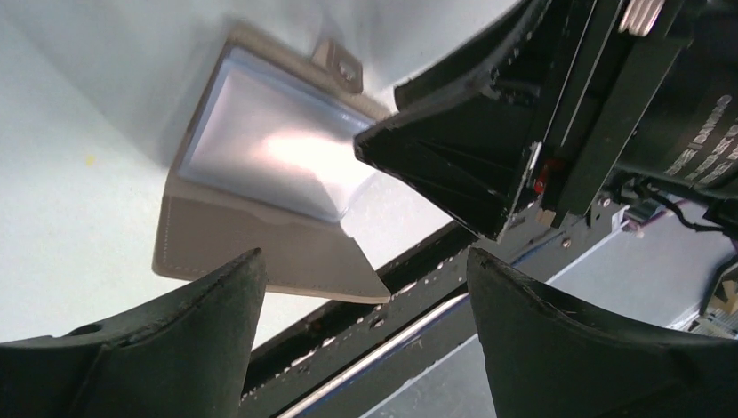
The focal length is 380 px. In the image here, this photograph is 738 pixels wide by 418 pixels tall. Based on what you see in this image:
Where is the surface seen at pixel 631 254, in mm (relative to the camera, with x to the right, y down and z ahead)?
(333, 58, 480)

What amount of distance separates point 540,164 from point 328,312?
0.214 m

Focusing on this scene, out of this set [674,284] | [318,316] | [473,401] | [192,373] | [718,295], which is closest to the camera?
[192,373]

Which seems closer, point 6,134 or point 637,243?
point 6,134

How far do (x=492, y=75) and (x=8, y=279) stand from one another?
0.238 metres

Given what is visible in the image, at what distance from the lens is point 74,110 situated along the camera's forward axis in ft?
0.547

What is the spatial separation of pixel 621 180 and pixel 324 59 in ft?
1.066

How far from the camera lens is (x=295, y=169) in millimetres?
227

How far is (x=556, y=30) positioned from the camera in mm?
107

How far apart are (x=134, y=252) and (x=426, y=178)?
0.532ft

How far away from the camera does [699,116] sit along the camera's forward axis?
0.111m

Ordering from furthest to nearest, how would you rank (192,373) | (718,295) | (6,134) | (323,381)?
(718,295) > (323,381) > (6,134) > (192,373)

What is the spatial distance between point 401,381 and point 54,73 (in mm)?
354

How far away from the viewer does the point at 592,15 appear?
9.7 cm

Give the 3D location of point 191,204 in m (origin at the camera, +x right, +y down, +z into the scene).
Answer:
(-0.085, -0.002, 0.181)

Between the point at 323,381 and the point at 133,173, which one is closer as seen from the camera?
the point at 133,173

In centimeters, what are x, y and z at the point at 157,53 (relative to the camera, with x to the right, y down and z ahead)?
(-9.5, -7.0, 17.1)

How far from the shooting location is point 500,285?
0.110m

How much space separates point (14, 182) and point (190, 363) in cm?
15.2

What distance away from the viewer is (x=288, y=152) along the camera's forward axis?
0.220 m

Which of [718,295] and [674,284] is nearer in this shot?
[674,284]

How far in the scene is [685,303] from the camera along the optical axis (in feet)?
2.216

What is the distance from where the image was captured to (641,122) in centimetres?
11.9
